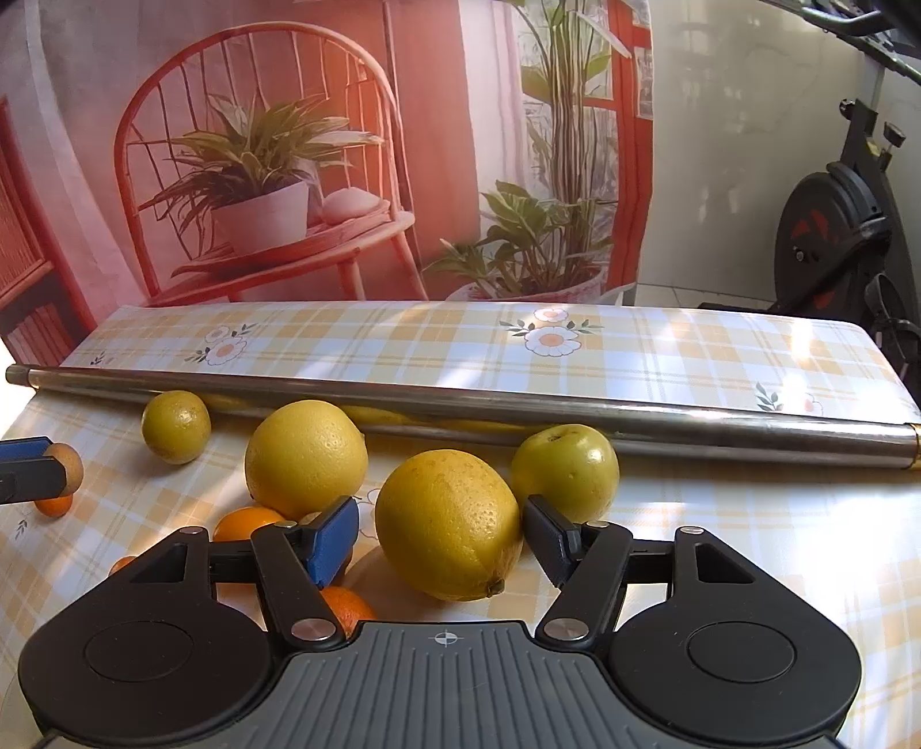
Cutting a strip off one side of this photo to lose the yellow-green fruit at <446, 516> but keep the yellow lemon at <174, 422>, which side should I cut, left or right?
right
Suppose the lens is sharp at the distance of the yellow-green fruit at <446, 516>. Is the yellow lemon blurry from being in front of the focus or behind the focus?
behind the focus
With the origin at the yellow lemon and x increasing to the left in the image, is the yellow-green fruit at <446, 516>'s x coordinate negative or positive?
negative
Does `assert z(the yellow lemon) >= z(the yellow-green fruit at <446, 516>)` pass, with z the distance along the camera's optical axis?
yes
